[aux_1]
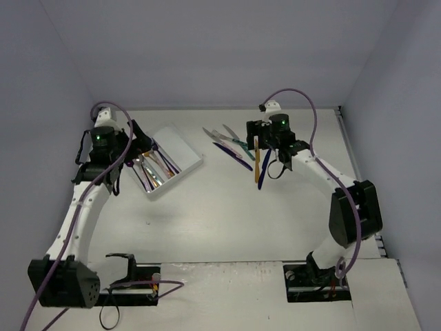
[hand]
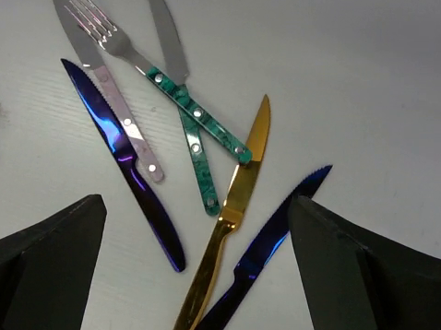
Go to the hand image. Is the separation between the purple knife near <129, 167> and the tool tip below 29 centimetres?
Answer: Yes
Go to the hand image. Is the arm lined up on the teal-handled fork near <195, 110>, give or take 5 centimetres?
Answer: No
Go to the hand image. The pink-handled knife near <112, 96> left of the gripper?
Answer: Yes
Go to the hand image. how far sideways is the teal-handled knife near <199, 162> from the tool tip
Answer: 0.4 centimetres to the right
